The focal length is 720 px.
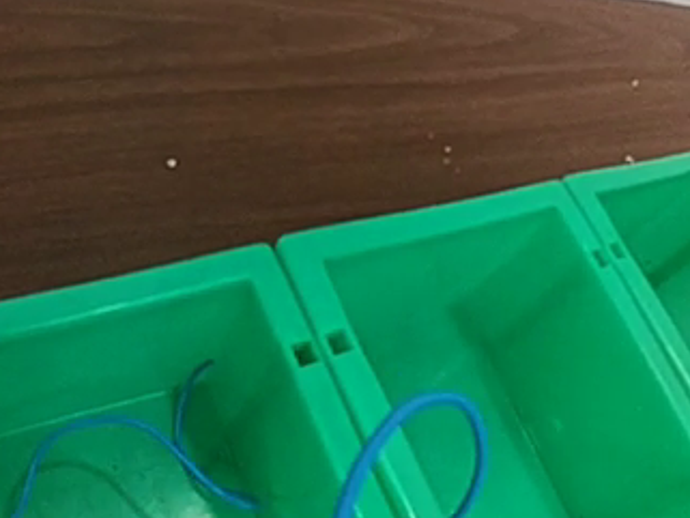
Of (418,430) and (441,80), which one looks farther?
(441,80)

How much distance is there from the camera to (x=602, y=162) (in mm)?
413

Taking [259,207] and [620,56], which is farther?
[620,56]

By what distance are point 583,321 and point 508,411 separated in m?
0.06

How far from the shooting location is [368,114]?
36.2cm

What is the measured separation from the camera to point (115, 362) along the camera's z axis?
0.20 m

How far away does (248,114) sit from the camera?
33.4 cm

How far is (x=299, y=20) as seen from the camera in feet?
1.26

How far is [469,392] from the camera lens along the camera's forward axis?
29.2cm

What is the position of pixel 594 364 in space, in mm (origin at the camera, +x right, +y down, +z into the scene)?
(92, 39, 254)

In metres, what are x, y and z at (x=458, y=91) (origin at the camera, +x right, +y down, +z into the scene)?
(0.065, -0.094, 0.398)

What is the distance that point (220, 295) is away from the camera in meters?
0.20

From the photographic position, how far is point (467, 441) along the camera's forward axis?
0.28m

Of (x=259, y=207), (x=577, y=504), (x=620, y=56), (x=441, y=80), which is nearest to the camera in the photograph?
(x=577, y=504)

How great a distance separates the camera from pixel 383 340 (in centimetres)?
29.1

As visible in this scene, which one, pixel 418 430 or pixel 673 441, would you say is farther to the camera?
pixel 418 430

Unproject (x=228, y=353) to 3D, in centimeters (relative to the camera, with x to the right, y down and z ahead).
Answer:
(-3.7, 3.0, 22.6)

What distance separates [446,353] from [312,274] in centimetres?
11.4

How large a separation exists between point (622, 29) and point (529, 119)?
180 millimetres

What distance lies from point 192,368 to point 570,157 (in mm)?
263

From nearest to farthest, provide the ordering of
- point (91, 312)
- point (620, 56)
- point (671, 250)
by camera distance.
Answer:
1. point (91, 312)
2. point (671, 250)
3. point (620, 56)

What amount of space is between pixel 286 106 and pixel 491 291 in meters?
0.13
